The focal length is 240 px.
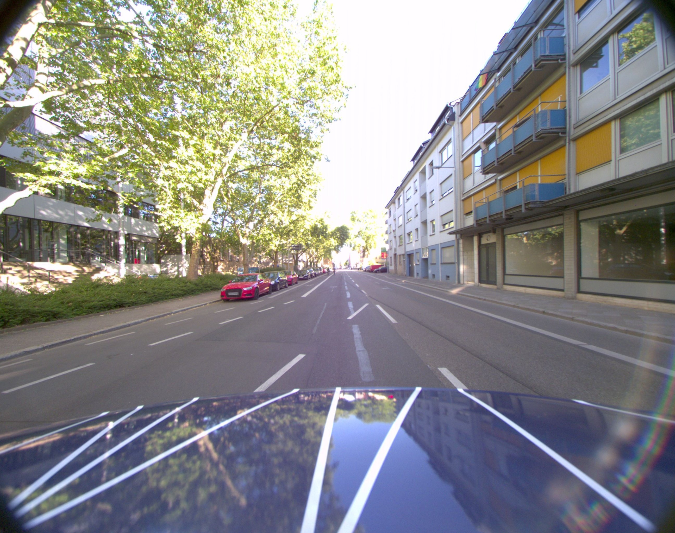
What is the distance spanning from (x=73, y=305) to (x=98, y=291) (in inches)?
58.9

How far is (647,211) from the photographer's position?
679 cm

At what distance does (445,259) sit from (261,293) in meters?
15.2

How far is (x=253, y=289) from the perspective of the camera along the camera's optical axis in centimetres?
1230

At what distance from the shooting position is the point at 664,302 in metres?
6.49

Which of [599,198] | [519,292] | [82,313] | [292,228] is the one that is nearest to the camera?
[599,198]

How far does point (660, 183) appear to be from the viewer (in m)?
6.08

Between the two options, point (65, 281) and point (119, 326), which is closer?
point (119, 326)

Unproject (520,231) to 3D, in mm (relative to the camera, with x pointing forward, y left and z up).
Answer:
(11604, -8906, 1840)

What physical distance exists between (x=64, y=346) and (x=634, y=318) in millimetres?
14751

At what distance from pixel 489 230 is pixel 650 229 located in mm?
7949

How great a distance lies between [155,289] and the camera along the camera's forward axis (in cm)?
1158

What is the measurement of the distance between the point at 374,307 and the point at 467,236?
420 inches

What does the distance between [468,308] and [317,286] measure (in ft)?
42.8

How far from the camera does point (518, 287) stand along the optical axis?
11790mm

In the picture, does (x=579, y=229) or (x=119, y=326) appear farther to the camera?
(x=579, y=229)

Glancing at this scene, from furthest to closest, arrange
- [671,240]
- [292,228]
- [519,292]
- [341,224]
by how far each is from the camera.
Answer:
1. [341,224]
2. [292,228]
3. [671,240]
4. [519,292]

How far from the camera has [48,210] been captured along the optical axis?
686 inches

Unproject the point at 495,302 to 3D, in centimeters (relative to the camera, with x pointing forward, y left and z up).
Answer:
(1014, -672, -141)

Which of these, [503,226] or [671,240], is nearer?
[503,226]

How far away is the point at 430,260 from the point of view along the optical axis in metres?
23.5

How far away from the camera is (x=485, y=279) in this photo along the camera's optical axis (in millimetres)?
14632

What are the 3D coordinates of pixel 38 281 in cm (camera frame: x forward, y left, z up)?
(1209, 1531, -61)
